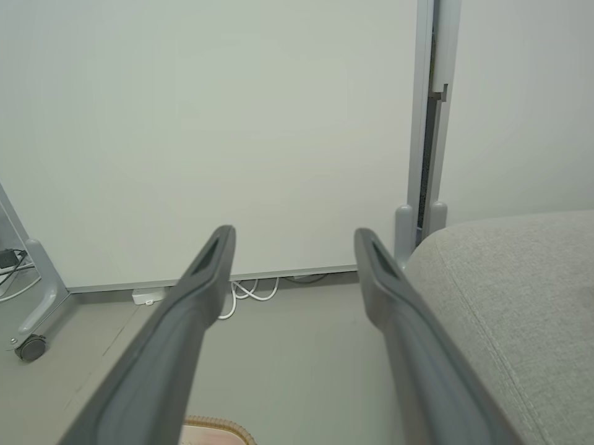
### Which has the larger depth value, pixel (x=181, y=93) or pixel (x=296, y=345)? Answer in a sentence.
The more distant is pixel (x=296, y=345).

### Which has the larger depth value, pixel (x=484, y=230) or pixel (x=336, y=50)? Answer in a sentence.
The more distant is pixel (x=336, y=50).

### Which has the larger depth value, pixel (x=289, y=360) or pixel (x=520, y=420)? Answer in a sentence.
The more distant is pixel (x=289, y=360).

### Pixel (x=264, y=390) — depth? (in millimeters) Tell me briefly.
Depth: 606 millimeters.

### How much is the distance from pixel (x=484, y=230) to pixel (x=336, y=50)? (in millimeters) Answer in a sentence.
I'd say 415 millimeters.

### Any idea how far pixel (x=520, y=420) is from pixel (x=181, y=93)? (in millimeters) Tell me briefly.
Around 689 millimeters, point to point.

